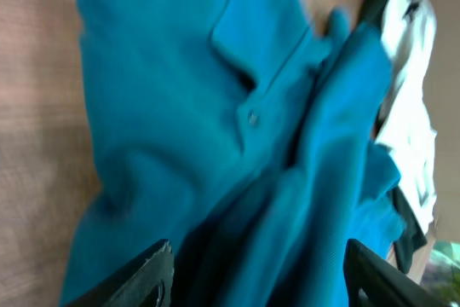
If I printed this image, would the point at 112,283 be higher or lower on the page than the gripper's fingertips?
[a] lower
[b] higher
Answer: a
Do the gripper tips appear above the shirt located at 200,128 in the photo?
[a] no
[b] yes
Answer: a
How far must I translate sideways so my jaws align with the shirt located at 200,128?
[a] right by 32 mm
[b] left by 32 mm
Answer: b
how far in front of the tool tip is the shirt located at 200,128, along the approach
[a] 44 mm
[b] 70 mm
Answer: b
